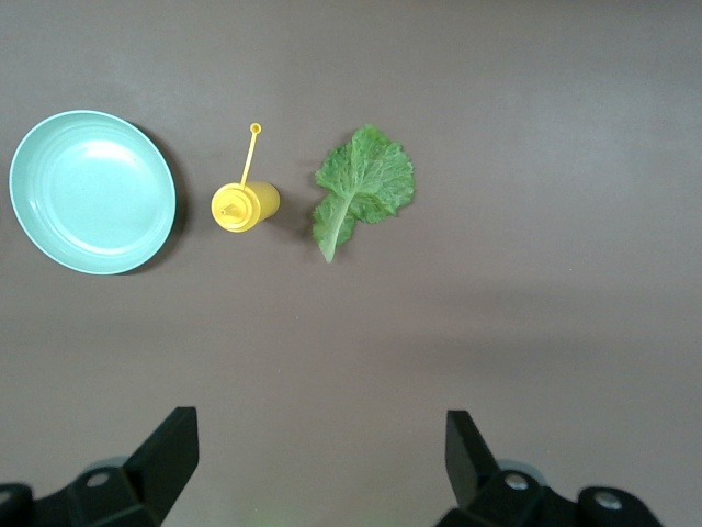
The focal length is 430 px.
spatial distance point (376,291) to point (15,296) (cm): 48.5
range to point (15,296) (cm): 56.4
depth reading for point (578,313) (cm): 59.4
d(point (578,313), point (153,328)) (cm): 59.3
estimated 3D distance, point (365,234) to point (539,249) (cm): 23.7
